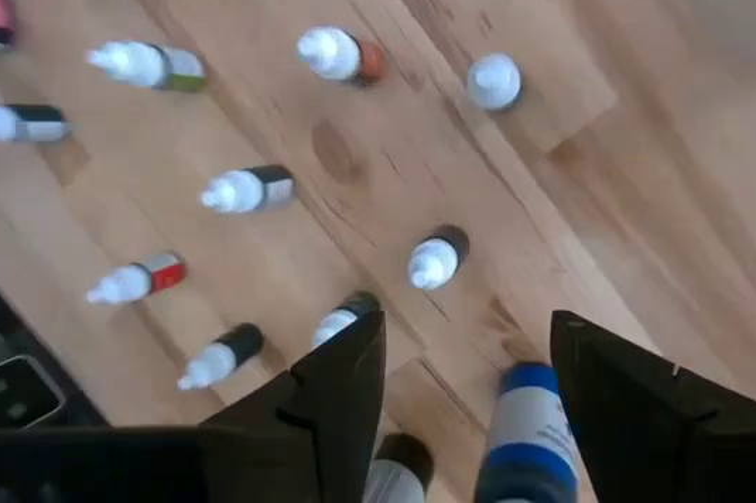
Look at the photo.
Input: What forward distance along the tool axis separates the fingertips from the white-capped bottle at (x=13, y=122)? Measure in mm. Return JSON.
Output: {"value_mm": 135}
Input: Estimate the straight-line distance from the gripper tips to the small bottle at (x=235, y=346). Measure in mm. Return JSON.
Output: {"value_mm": 167}
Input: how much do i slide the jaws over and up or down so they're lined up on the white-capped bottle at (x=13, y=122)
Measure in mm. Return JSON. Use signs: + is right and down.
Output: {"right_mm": -216, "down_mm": -36}
